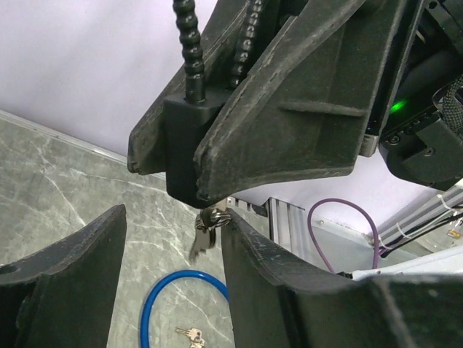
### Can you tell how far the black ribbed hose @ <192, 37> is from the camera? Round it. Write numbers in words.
eight centimetres

